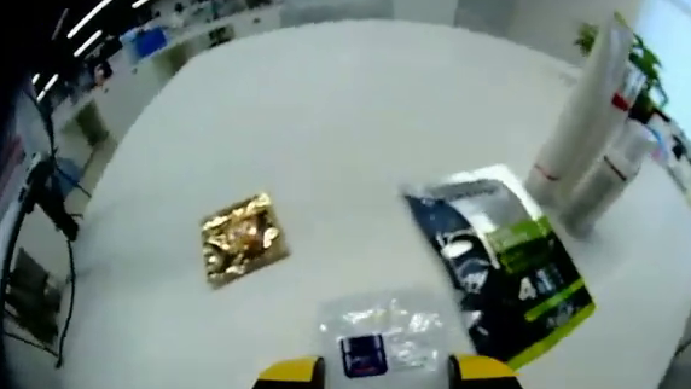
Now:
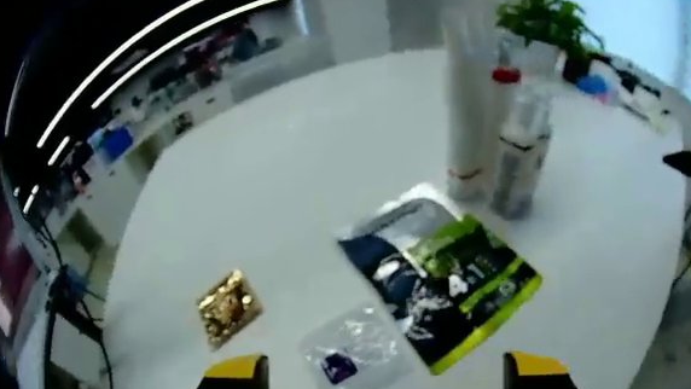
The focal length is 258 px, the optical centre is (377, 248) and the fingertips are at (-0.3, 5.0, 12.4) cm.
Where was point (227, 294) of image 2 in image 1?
[245, 220]
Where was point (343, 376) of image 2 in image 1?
[365, 372]
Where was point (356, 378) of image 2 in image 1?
[383, 377]
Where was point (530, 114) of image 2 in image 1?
[639, 150]
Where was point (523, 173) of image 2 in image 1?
[608, 198]
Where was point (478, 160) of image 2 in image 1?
[568, 167]
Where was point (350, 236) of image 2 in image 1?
[421, 194]
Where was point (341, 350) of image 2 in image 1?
[374, 335]
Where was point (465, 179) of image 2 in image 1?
[551, 180]
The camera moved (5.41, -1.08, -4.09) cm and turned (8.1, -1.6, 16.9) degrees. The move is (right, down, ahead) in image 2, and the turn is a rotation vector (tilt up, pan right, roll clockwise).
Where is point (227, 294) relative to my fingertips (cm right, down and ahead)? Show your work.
Same point in image 1: (245, 220)
Lens distortion: too large to triangulate
Depth ≈ 22.1 cm
Right of the camera ≈ -14.8 cm
Down from the camera ≈ 4.6 cm
From the fingertips = (right, down, depth) - fingertips = (-14.8, 4.6, 22.1) - (-0.3, 5.0, 12.4) = (-14.5, -0.4, 9.7) cm
Between the fingers? no
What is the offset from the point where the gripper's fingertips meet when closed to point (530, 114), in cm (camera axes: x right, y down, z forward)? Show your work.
Same point in image 1: (639, 150)
Lens distortion: too large to triangulate
Depth ≈ 14.9 cm
Right of the camera ≈ 11.6 cm
Down from the camera ≈ -10.1 cm
From the fingertips = (right, down, depth) - fingertips = (11.6, -10.1, 14.9) - (-0.3, 5.0, 12.4) = (11.9, -15.1, 2.5) cm
Between the fingers? no
